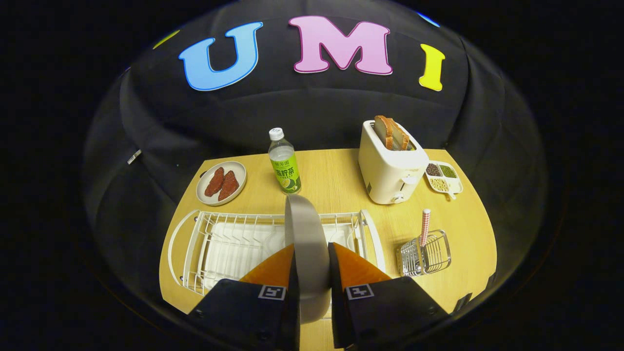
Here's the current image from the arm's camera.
Which is closer to where the photo was taken from, the point at <403, 262> or the wooden tabletop at <341, 180>? Answer: the point at <403, 262>
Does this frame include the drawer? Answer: no
How far does the point at <340, 220> lie from the point of view of this shot in centimeters? Round it. Answer: 37 cm
